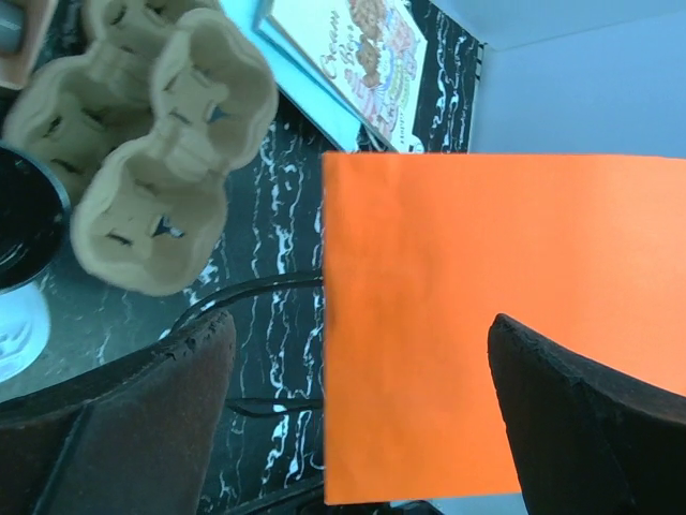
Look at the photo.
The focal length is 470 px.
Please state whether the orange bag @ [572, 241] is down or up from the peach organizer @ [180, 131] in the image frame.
Down.
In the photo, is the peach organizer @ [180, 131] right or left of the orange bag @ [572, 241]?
Left.
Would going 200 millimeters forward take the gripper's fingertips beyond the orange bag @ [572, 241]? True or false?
True.
